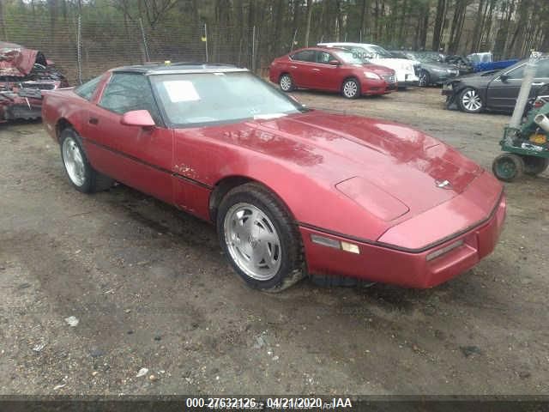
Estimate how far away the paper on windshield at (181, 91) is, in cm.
352.5
